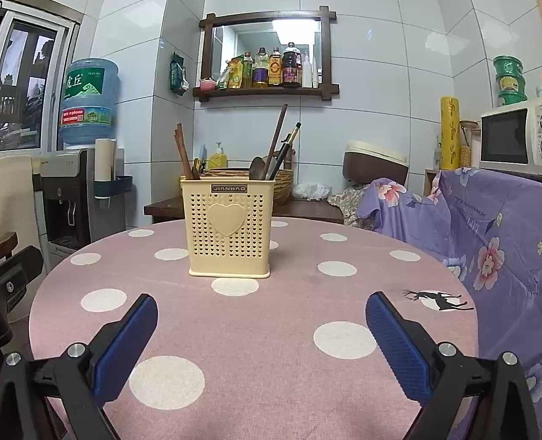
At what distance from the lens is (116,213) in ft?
3.375

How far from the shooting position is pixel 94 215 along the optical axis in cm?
87.8

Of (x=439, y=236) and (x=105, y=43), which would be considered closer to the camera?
(x=439, y=236)

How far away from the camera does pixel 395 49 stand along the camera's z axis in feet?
3.531

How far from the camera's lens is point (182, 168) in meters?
1.284

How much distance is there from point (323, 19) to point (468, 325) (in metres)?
1.465

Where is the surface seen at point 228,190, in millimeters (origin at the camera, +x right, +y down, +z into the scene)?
(-62, -42, 373)

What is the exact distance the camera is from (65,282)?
1.055 ft

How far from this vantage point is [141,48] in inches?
35.80

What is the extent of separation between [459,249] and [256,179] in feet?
2.700

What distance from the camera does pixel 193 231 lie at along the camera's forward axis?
39.1 centimetres

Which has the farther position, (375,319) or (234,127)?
(234,127)

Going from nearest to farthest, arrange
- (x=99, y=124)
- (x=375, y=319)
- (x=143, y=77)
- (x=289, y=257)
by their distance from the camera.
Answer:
(x=375, y=319) → (x=289, y=257) → (x=99, y=124) → (x=143, y=77)

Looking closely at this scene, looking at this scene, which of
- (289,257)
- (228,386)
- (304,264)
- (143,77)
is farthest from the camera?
(143,77)

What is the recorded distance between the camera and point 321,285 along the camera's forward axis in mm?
389

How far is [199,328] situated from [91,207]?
88.0 centimetres

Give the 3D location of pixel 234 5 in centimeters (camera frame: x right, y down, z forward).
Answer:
(-20.3, -128.2, 115.3)

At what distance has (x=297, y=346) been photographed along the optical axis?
0.249 m

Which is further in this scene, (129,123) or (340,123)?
(340,123)

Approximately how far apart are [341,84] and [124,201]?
122.1 centimetres

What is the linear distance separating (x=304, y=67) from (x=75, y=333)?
132.1cm

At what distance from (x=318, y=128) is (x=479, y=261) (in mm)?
966

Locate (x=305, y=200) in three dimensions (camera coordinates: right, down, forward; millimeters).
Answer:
(165, -94, 1231)
